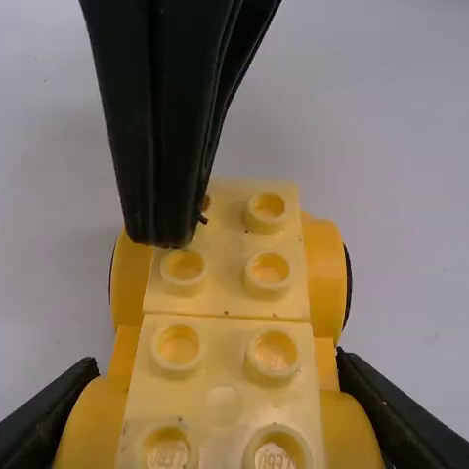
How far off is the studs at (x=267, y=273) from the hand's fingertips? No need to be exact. Around 3 cm.
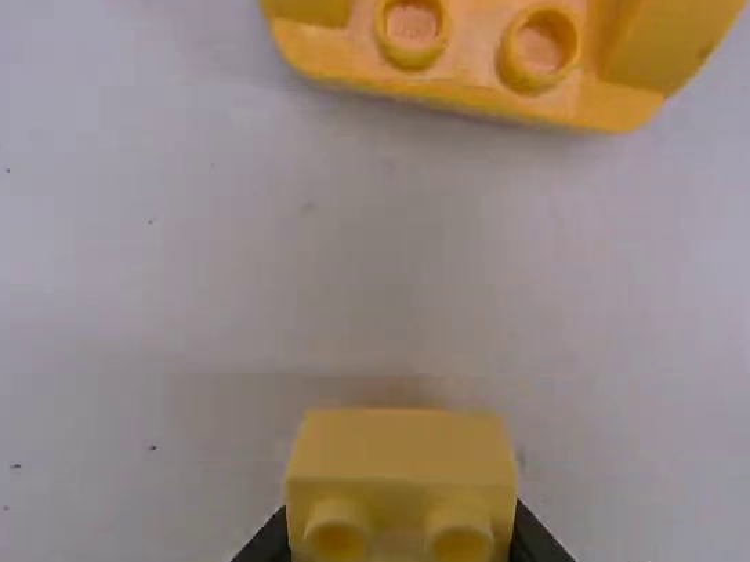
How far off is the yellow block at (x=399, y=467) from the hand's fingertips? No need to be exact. Around 2 cm.
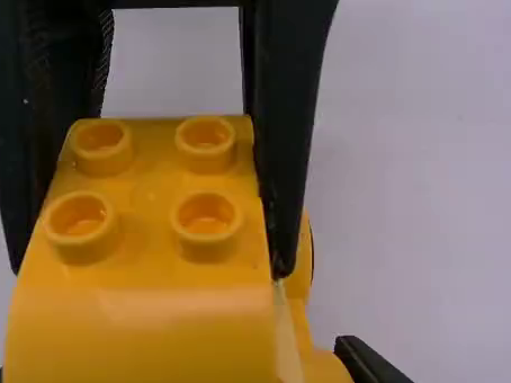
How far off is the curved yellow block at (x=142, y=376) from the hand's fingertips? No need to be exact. Around 4 cm.
